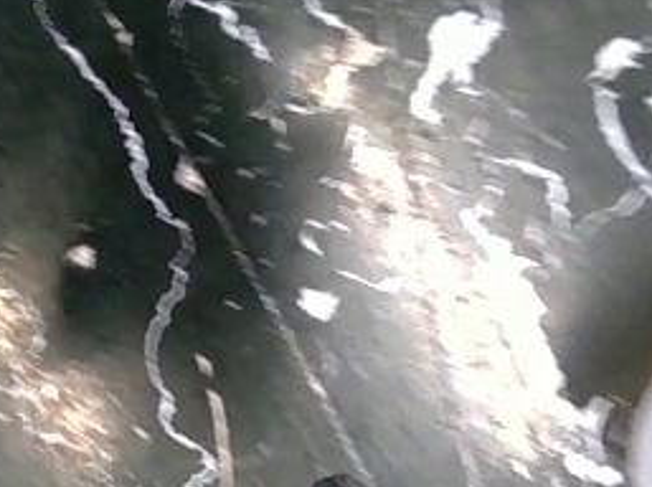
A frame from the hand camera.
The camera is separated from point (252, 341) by 20.4 cm.
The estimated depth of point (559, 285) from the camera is 20.9 cm.
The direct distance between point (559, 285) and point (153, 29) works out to 9.5 cm.
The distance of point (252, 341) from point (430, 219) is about 4.3 cm.
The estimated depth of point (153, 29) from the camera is 19.0 cm.
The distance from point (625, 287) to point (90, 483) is 11.7 cm.
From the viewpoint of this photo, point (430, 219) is 20.3 cm away.
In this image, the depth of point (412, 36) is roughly 19.6 cm.
